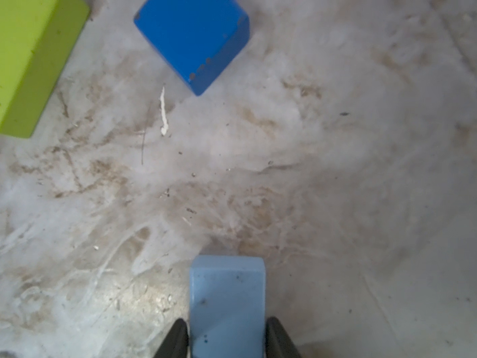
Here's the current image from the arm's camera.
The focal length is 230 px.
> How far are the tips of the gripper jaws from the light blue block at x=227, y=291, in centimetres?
The gap is 2.1 cm.
